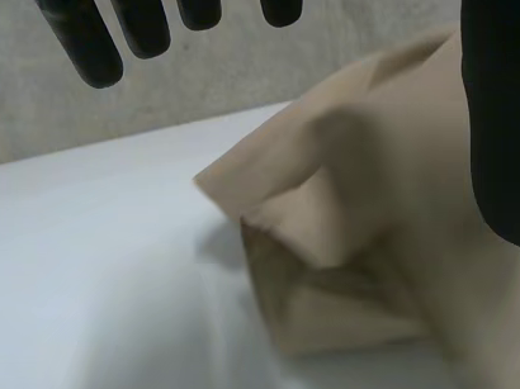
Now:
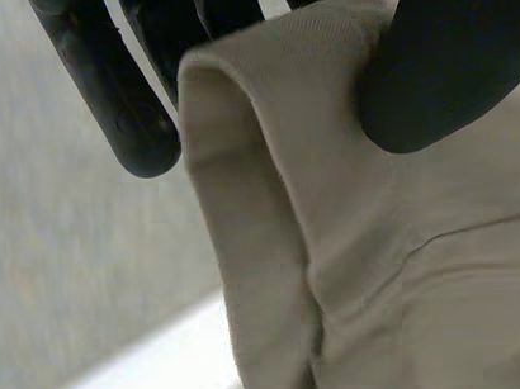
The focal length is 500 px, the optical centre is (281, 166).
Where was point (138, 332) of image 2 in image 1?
[191, 112]
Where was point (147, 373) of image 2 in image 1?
[194, 142]
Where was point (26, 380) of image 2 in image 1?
[73, 117]
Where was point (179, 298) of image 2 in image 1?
[241, 92]
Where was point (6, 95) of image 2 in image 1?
out of view
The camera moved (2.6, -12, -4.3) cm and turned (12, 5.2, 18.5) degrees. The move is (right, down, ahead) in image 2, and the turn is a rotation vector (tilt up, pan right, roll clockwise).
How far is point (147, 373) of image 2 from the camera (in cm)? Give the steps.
In image 1: (194, 142)
Lens distortion: small
Corrected for the turn = (194, 142) rotated by (-12, -5.2, -18.5) degrees = (159, 284)
Disparity in y = 284 - 373 = -89 px
Pixels from centre = 284 - 166 = 118 px
Depth = (focal length × move down - pixels from centre × move ahead) / disparity = (500 × (-12) - 118 × (-4.3)) / (-89) = (-6000 - (-507.4)) / (-89) = -5492.6 / (-89) = 61.7 cm
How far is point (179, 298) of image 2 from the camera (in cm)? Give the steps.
In image 1: (241, 92)
Lens distortion: small
Corrected for the turn = (241, 92) rotated by (-12, -5.2, -18.5) degrees = (191, 219)
Disparity in y = 219 - 298 = -79 px
Pixels from centre = 219 - 166 = 53 px
Depth = (focal length × move down - pixels from centre × move ahead) / disparity = (500 × (-12) - 53 × (-4.3)) / (-79) = (-6000 - (-227.9)) / (-79) = -5772.1 / (-79) = 73.1 cm
